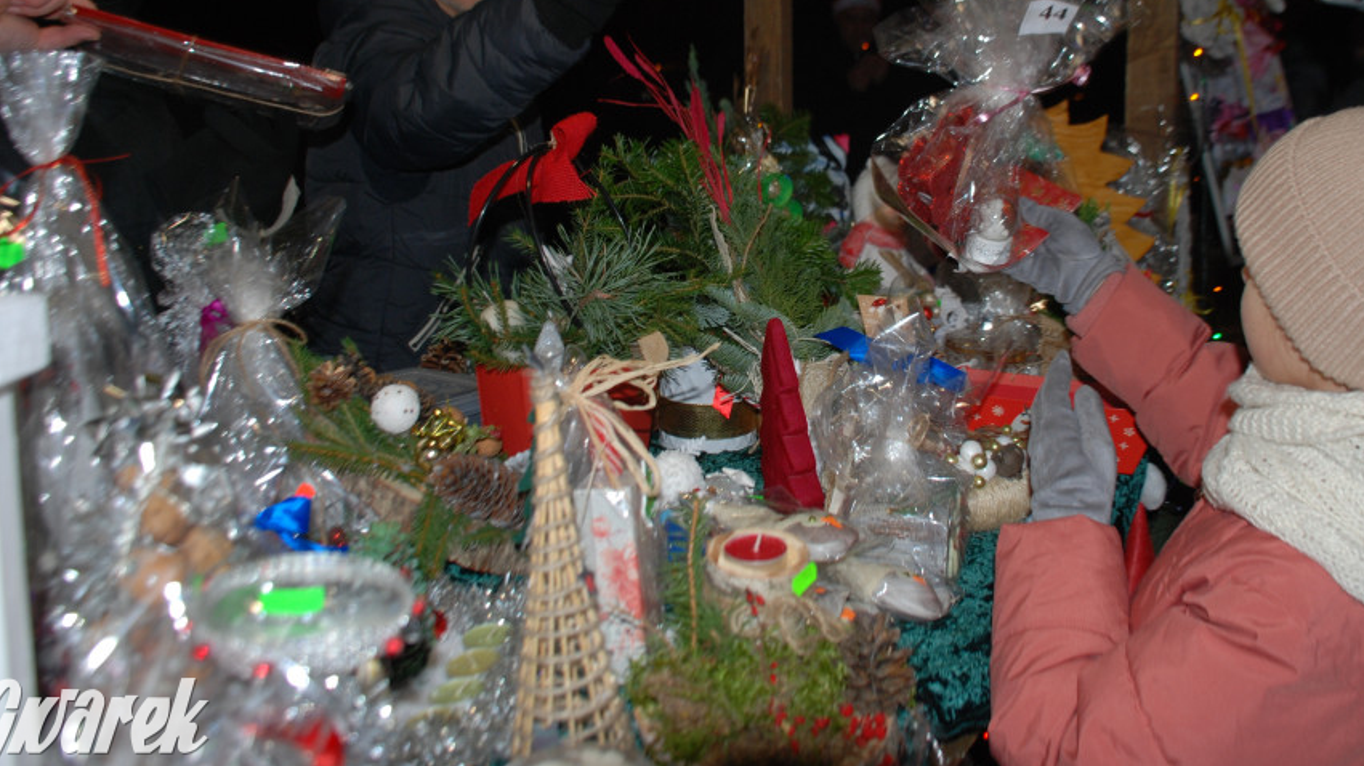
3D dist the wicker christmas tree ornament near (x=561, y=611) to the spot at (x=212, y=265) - 492 mm
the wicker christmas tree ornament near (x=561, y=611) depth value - 727 mm
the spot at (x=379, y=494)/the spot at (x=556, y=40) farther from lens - the spot at (x=556, y=40)
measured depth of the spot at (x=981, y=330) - 1376 mm
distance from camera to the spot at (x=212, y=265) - 981 mm
